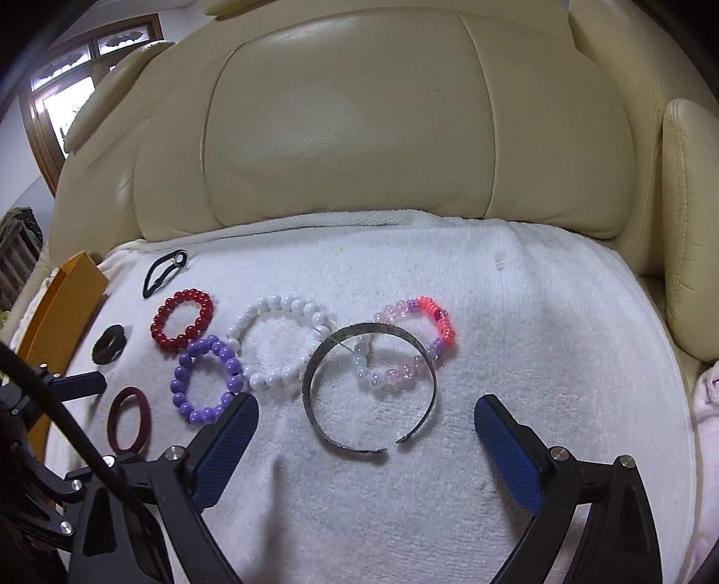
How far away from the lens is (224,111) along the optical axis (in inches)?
7.76

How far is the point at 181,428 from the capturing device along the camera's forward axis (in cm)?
12.6

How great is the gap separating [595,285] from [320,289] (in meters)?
0.20

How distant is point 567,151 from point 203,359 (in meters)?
0.34

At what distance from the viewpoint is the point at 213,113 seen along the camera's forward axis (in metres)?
0.20

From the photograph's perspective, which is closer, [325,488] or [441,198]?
[325,488]

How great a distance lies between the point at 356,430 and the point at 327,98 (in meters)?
0.25

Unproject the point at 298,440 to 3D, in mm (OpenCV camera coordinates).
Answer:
(-31, 57, 118)

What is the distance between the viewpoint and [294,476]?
107mm

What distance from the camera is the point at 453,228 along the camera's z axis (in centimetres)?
19.1

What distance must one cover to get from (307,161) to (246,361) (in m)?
0.17

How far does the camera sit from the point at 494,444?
0.293ft

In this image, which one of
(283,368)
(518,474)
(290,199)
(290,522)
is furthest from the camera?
(290,199)

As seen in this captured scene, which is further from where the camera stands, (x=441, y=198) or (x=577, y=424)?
(x=441, y=198)

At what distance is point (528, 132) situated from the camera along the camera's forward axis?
0.17m

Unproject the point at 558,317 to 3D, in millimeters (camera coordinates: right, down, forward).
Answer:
(115, 0, 135)

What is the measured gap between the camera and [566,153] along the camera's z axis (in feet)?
0.55
